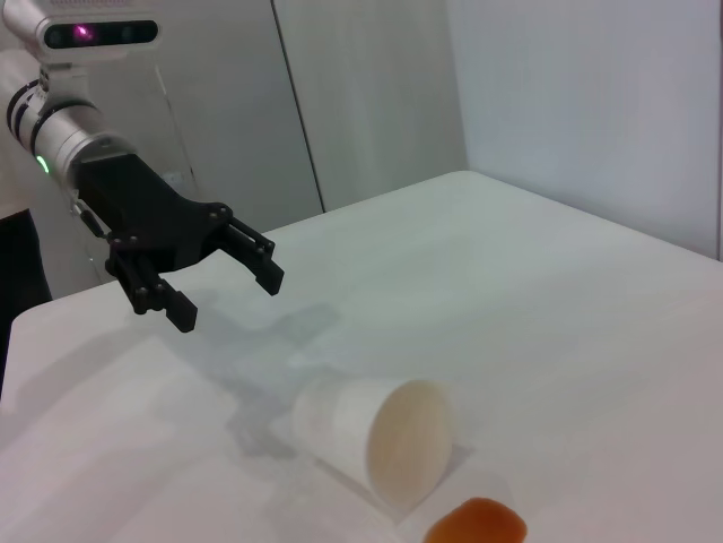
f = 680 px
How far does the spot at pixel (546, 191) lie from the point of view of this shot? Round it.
84 centimetres
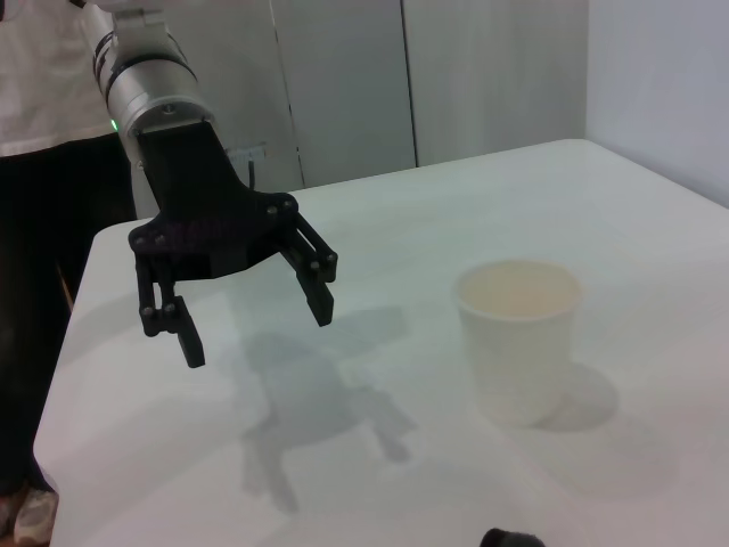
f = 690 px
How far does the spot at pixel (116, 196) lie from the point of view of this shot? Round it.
120 centimetres
